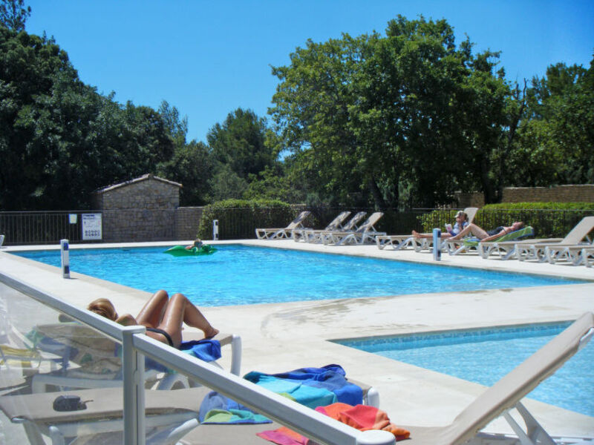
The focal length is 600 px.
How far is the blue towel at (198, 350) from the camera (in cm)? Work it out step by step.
Edges: (179, 348), (221, 348)
True size ~ 28.1 cm
Size in pixels = 221 - 179 = 42 px
Distance from the camera = focal length * true size / size in pixels = 600 * 28.1 / 42 = 401.4 cm
